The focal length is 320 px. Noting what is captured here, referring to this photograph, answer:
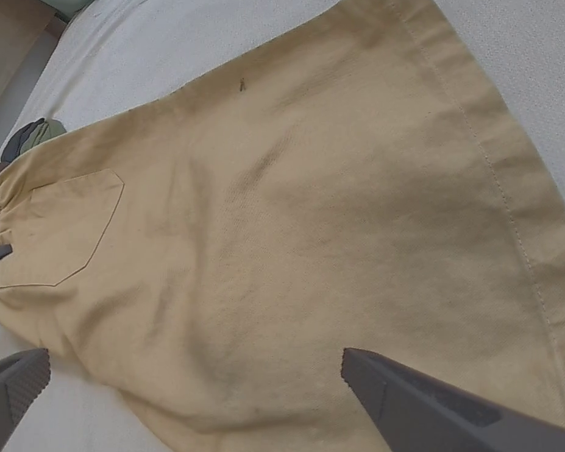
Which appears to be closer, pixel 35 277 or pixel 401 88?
pixel 401 88

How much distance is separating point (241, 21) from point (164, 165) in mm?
168

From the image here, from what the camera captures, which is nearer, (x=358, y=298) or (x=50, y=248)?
(x=358, y=298)

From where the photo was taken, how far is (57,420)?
0.20 m

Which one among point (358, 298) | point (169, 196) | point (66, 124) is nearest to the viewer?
point (358, 298)

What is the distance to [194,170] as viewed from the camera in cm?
19.7

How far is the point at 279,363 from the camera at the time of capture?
0.440 feet

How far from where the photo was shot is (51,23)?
36.08 inches

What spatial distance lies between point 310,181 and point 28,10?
1460 mm

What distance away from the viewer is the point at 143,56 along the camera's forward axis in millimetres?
361

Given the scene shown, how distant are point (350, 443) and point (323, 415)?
1.5 cm

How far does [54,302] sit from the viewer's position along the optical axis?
0.654 ft

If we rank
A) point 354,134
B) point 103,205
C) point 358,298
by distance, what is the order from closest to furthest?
1. point 358,298
2. point 354,134
3. point 103,205

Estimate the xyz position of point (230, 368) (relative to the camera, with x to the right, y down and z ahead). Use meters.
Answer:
(-0.022, 0.067, 0.142)

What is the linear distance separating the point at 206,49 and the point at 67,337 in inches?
11.34

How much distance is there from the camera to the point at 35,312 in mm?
208

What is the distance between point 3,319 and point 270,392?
264mm

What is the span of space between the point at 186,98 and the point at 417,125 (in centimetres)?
17.2

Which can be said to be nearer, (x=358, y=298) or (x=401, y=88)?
(x=358, y=298)

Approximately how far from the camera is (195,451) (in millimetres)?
138

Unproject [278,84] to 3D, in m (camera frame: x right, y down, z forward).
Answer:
(0.001, -0.091, 0.196)

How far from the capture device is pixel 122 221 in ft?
0.71

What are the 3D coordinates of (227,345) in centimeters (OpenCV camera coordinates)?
(-2.4, 5.7, 14.6)
